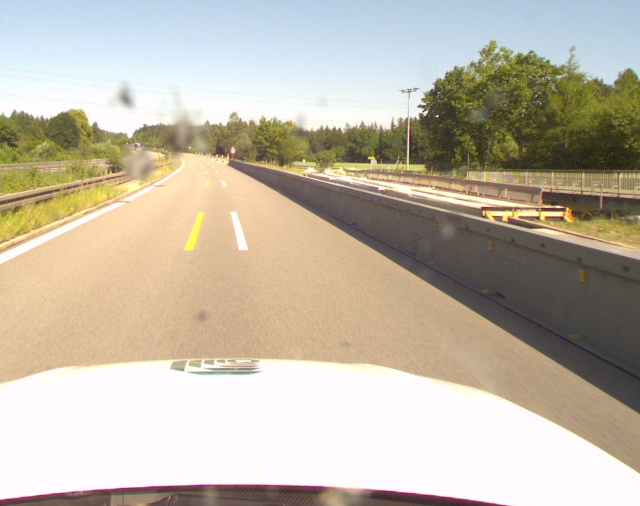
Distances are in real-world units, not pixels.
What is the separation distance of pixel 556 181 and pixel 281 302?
27.7 metres

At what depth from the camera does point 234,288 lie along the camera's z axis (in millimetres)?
6302

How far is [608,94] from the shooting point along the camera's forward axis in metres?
44.1

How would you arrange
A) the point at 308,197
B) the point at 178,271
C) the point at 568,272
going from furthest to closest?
the point at 308,197 → the point at 178,271 → the point at 568,272

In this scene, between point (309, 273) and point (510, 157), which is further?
point (510, 157)

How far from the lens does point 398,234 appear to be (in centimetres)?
940

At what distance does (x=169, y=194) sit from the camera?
21132 mm

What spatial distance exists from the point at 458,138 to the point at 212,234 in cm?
5890

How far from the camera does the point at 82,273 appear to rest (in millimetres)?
6992

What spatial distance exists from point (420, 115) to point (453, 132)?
16.6 ft

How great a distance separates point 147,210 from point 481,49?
2270 inches

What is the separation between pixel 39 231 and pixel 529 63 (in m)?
53.1

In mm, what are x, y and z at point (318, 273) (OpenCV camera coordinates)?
(-79, 236, 7266)

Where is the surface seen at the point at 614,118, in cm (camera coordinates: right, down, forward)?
(2054, -989, 4336)

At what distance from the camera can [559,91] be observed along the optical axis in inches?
2024

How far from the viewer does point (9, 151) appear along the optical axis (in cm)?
4719

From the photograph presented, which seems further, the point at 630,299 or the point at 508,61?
the point at 508,61

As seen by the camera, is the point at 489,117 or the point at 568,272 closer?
the point at 568,272

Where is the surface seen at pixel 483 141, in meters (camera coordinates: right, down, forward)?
(18.16, -12.94, 67.20)

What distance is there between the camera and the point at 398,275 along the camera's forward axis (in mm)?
7280

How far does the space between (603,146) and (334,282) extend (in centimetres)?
4585

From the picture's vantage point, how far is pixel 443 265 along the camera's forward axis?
300 inches

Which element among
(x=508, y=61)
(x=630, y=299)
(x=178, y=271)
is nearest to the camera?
(x=630, y=299)
